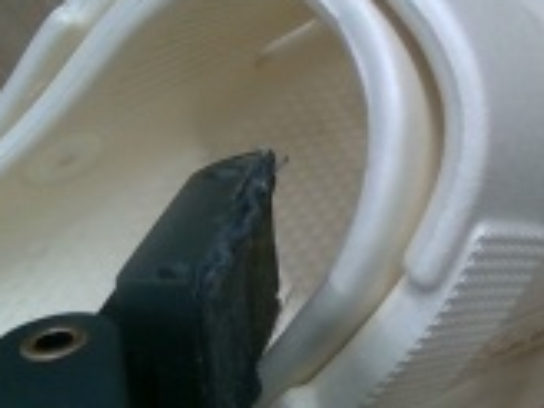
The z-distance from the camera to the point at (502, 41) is 7.8 cm.
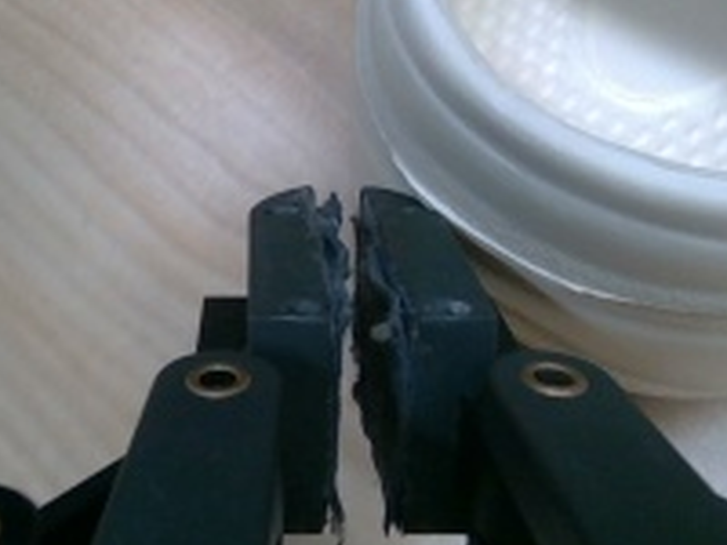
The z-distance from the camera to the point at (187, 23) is 17.1 cm.
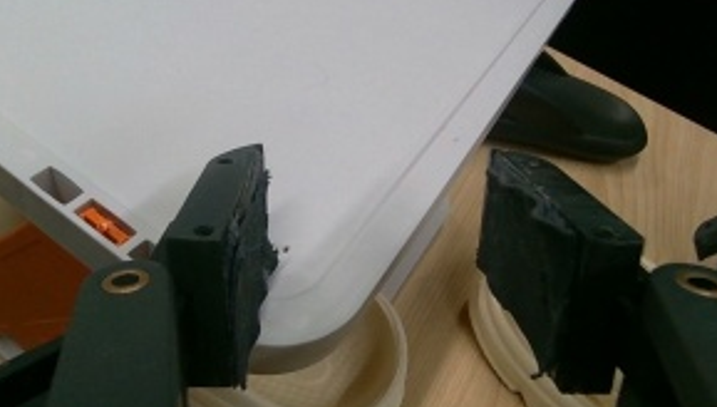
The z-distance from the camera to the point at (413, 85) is 16.0 cm.
